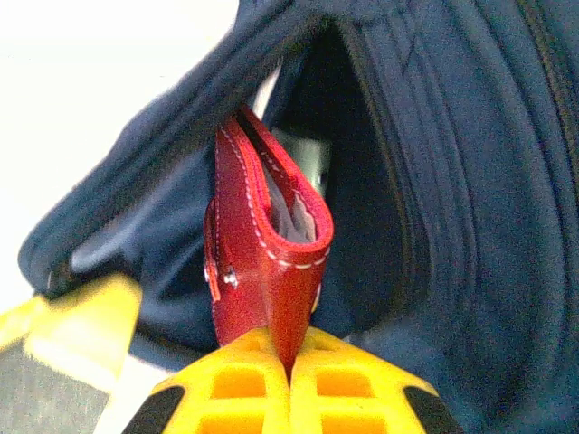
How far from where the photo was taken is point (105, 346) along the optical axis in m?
0.129

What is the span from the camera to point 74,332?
0.124m

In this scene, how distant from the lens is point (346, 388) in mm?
72

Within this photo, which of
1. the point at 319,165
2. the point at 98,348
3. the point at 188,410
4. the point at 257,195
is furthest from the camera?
the point at 319,165

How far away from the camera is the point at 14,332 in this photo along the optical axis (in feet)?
0.403

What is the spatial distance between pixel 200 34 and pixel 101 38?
0.165 meters

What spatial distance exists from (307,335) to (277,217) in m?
0.029

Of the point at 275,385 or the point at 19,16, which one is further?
the point at 19,16

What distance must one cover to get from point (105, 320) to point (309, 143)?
0.388 feet

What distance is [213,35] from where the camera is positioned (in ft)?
1.990

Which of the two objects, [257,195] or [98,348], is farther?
[98,348]

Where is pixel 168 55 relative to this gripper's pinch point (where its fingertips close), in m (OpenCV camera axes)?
(-0.235, -0.333, 0.568)

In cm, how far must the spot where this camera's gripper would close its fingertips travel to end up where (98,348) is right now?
8.0

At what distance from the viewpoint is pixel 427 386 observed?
6.4 cm

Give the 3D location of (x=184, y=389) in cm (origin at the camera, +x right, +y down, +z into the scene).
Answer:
(-1.9, 3.1, 6.3)

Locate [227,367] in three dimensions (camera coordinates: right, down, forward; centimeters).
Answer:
(-1.3, 3.1, 7.1)

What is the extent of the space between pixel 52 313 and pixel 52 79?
2.165 ft

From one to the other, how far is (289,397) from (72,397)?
102 mm

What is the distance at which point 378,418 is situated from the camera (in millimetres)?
58

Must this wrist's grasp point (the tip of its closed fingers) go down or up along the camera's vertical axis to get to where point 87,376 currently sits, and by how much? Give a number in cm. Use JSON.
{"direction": "down", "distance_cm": 2.2}

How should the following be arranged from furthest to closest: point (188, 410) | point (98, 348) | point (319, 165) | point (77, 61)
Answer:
point (77, 61) > point (319, 165) > point (98, 348) > point (188, 410)

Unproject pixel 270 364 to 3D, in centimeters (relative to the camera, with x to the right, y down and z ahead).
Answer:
(-0.4, 3.0, 7.1)

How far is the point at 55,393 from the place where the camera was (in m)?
0.120

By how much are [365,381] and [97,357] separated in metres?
0.103

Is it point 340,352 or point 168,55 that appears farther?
point 168,55

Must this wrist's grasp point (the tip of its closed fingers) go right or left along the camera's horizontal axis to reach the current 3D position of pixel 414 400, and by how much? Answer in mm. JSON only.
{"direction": "right", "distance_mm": 20}

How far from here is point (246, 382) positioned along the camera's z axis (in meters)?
0.072
